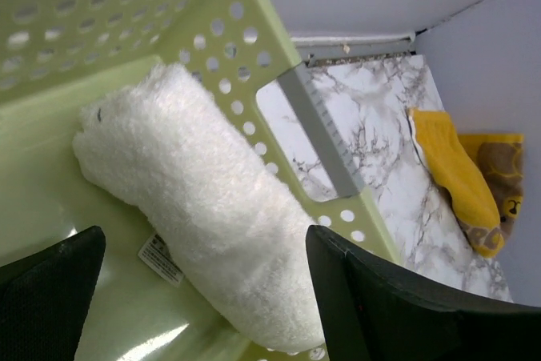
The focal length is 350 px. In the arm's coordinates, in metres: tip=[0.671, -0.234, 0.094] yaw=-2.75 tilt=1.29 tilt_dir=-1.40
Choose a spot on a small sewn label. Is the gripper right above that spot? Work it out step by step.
Small sewn label: at (154, 254)
Going straight down, the gripper lands at: (204, 233)
Offset right in the image ≈ 0.006 m (measured in the arm's xy plane; from this camera angle, the point appears left of the landing spot)
Offset up in the image ≈ 0.000 m
Image right, in the arm's axes = (cos(yaw), sin(yaw)) = (cos(-2.75), sin(-2.75)) = (-0.924, -0.382)
Image up, in the arm's axes = (-sin(yaw), cos(yaw)) = (0.382, -0.924)
Move = offset right × image right + offset up × image up = 0.006 × (-0.924, -0.382) + 0.000 × (0.382, -0.924) = (-0.006, -0.002) m
New position = tip + move = (0.671, -0.234) + (-0.006, -0.002) = (0.665, -0.236) m
Distance to move = √((-0.006)² + (-0.002)²) = 0.006 m
Lined up (within 0.02 m)? 0.006 < 0.02, so yes
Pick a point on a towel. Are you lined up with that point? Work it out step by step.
Towel: at (162, 153)
Going straight down, the gripper lands at: (204, 233)
Offset right in the image ≈ -0.028 m
Offset up in the image ≈ 0.026 m
Image right, in the arm's axes = (cos(yaw), sin(yaw)) = (cos(-2.75), sin(-2.75)) = (-0.924, -0.382)
Image up, in the arm's axes = (-sin(yaw), cos(yaw)) = (0.382, -0.924)
Move = offset right × image right + offset up × image up = -0.028 × (-0.924, -0.382) + 0.026 × (0.382, -0.924) = (0.036, -0.013) m
New position = tip + move = (0.671, -0.234) + (0.036, -0.013) = (0.707, -0.247) m
Distance to move = √(0.036² + (-0.013)²) = 0.038 m
Lined up (within 0.02 m)? 0.038 ≥ 0.02, so no
